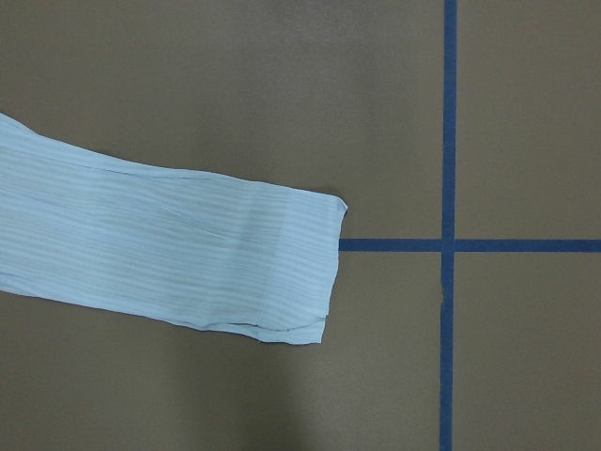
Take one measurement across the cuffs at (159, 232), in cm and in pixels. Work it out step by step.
True size ~ 11.8 cm
Edge pixels: (142, 315), (173, 169)
Size in the image = sqrt((173 - 142)**2 + (315 - 169)**2) = 149 px
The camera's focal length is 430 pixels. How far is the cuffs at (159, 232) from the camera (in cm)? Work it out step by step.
Distance from the camera = focal length * true size / size in the image = 430 * 11.8 / 149 = 34.1 cm
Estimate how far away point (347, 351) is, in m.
0.34
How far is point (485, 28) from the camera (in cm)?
34.1
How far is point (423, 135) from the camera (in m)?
0.34
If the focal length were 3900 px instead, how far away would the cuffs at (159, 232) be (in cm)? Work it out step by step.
Distance from the camera = focal length * true size / size in the image = 3900 * 11.8 / 149 = 308.9 cm
